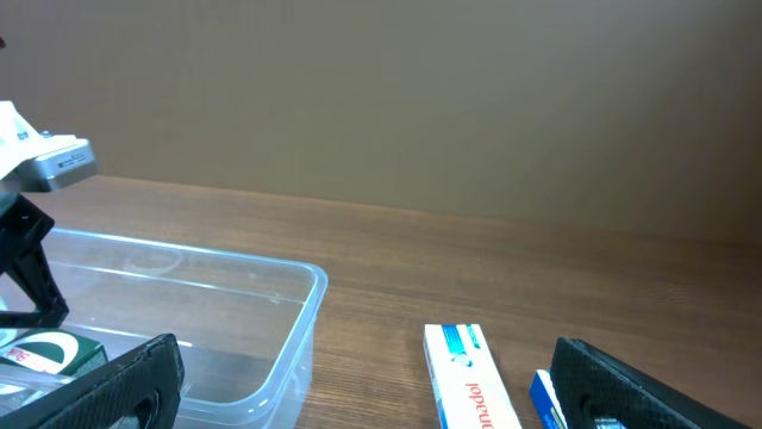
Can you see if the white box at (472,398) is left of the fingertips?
no
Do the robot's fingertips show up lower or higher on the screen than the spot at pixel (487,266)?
lower
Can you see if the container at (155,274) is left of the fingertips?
yes
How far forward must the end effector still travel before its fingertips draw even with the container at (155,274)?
~7 inches
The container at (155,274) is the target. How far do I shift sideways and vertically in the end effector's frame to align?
7 inches to the left; 4 inches down
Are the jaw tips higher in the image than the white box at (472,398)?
yes
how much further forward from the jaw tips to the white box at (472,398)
~5 inches
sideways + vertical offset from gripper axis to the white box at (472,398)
3 inches to the right; 7 inches down
